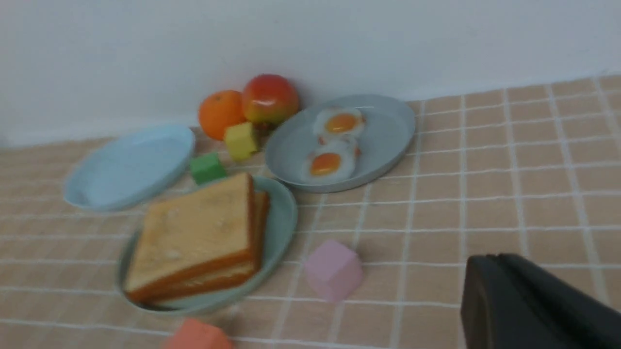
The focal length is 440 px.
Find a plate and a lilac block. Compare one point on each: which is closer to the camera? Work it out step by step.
Plate: pixel (386, 136), depth ≈ 53.1 cm
Lilac block: pixel (333, 267), depth ≈ 35.6 cm
Compare the depths: 35.6 < 53.1
Closer: lilac block
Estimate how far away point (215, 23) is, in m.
0.587
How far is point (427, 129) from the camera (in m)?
0.529
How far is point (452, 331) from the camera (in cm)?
32.4
